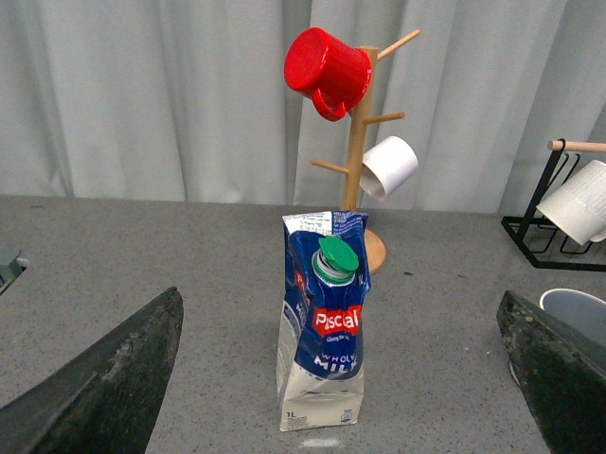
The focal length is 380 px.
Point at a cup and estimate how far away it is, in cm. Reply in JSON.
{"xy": [329, 71], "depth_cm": 38.1}
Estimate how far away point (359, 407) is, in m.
0.342
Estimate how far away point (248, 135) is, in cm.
62.6
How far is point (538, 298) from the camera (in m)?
0.528
